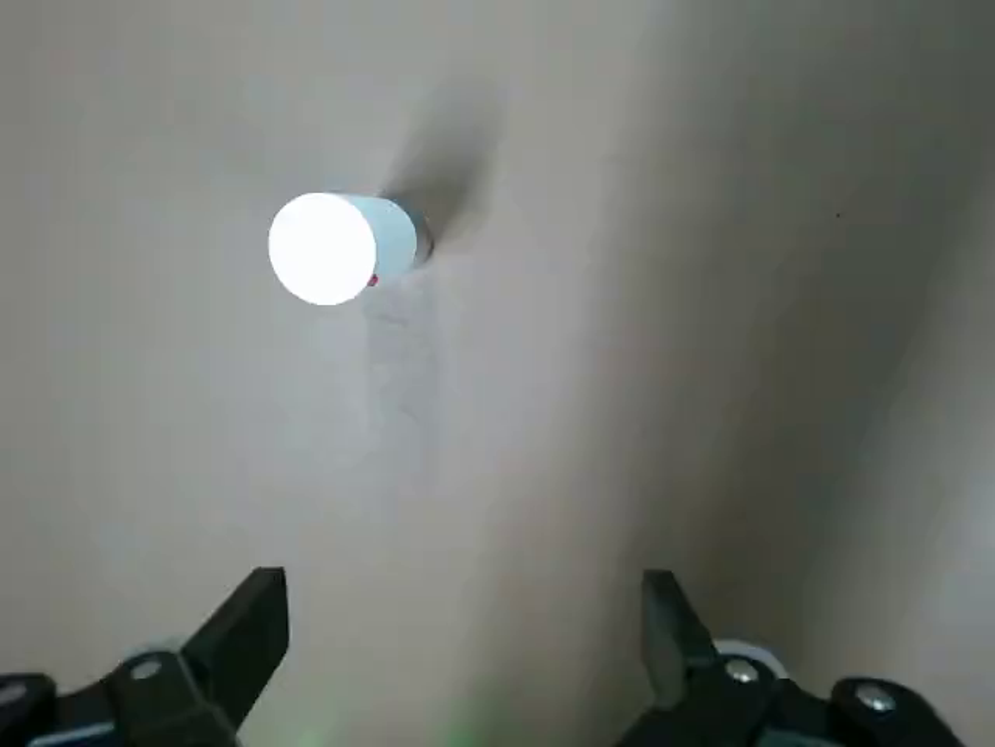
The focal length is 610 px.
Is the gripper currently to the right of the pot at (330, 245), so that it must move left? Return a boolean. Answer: True
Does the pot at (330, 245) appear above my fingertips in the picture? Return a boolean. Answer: True
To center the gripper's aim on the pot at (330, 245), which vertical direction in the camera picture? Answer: up
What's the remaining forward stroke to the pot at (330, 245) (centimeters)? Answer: 17.9
